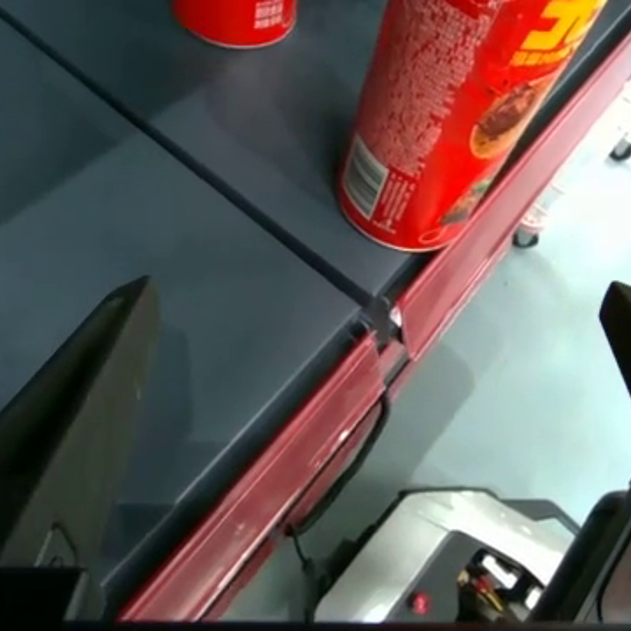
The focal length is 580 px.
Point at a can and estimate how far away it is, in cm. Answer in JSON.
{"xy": [472, 55], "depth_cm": 17.8}
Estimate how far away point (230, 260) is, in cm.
25.1
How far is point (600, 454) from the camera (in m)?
1.26
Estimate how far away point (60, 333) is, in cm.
22.3
